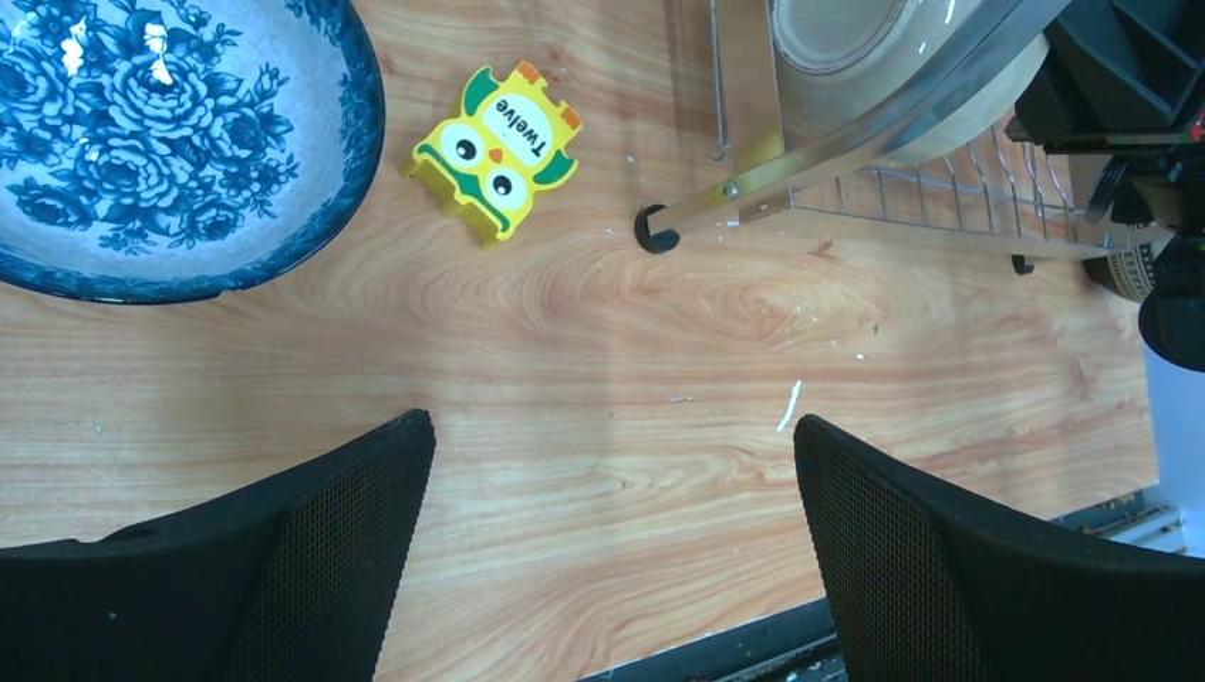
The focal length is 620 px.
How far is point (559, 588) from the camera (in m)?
0.260
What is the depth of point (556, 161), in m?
0.257
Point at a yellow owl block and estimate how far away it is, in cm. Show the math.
Pixel: (490, 159)
Edges: (454, 106), (542, 191)
Span in the image = sqrt((542 - 454)^2 + (191 - 106)^2) = 122 px
Physical span: about 4.6 cm
Depth = focal length * physical span / span in the image = 620 * 4.6 / 122 = 23.4 cm
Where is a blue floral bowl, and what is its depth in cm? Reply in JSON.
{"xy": [193, 107], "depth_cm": 19.4}
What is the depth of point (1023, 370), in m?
0.495
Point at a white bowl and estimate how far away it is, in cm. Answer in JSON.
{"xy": [856, 43], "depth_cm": 22.7}
